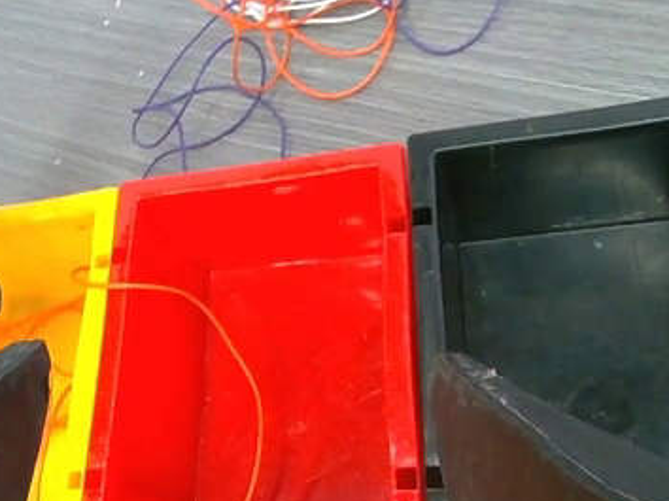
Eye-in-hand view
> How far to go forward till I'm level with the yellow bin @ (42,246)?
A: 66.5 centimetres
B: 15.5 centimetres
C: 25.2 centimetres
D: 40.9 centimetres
B
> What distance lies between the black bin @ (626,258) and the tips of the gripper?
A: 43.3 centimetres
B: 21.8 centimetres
B
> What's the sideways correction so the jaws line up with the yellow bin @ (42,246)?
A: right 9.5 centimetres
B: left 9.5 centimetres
B
